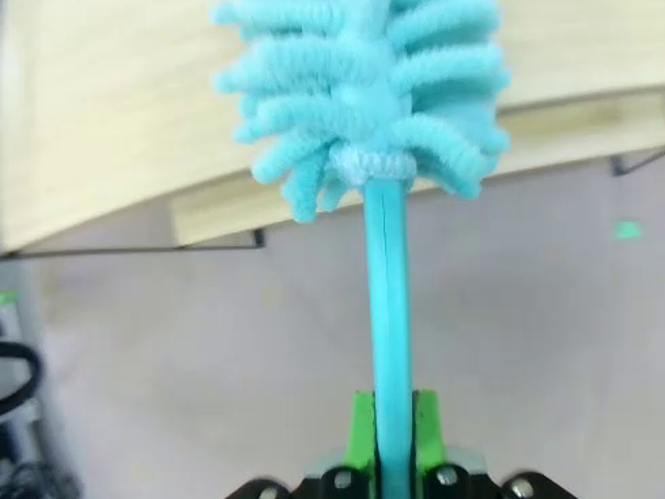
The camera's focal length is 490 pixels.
What's the as-the-crow-flies distance from the teal duster @ (356, 60) to the spot at pixel (249, 174)? (Unit: cm) Roughly is fine. 9
What's the as-the-crow-flies distance from the spot at pixel (412, 237) to the spot at pixel (138, 494)? (Unit: cm) Roughly is fine. 54
What's the as-the-crow-flies distance from the spot at pixel (401, 460) to the spot at pixel (343, 60)? (Unit: cm) Roughly is fine. 10
What's the as-the-crow-flies distance from the spot at pixel (90, 29) to the spot at pixel (176, 442)? (Unit: cm) Roughly is fine. 54
quick q: the teal duster @ (356, 60) under 5 cm from the cam? Reply YES or NO. NO
